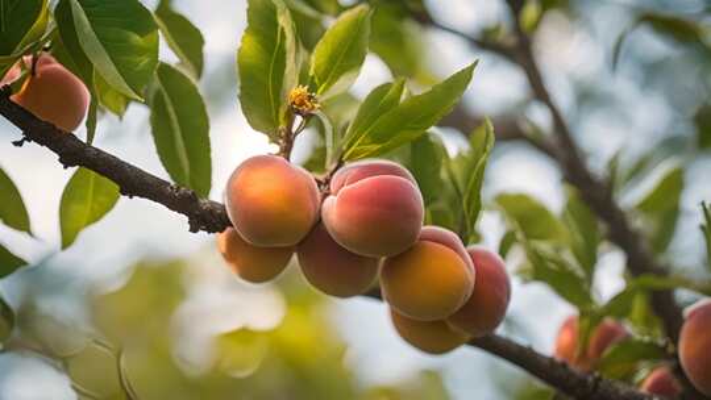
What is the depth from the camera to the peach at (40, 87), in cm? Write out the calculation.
Edge pixels: (14, 64), (83, 120)
True span across the line of sight ≈ 4.9 cm
Span in the image = sqrt((83 - 14)^2 + (120 - 64)^2) = 89 px
Focal length ≈ 2350 px
Distance = focal length * true span / span in the image = 2350 * 4.9 / 89 = 129.4 cm
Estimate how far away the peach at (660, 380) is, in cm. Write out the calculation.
Edge pixels: (643, 380), (680, 390)
True span across the line of sight ≈ 2.4 cm
Span in the image = sqrt((680 - 643)^2 + (390 - 380)^2) = 38 px
Distance = focal length * true span / span in the image = 2350 * 2.4 / 38 = 148.4 cm
